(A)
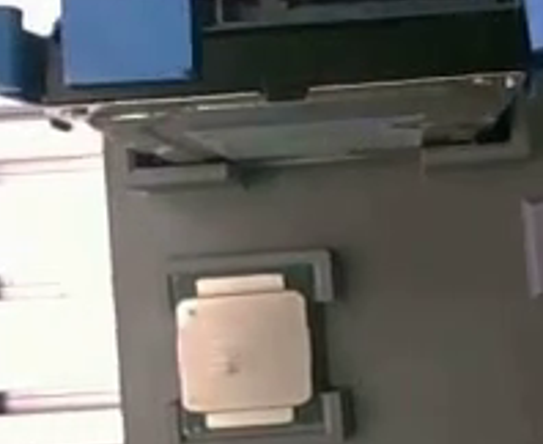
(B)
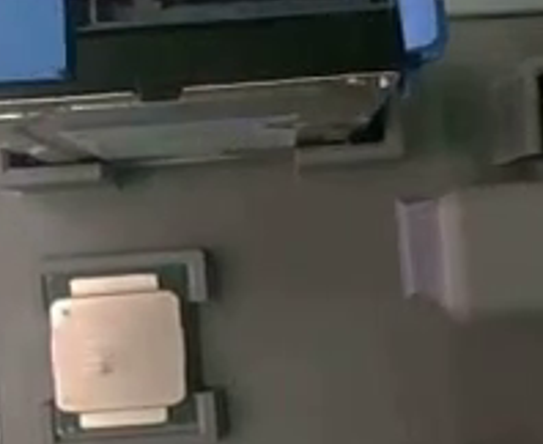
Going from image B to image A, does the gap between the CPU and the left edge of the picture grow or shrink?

Grow

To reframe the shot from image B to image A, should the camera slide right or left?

Left

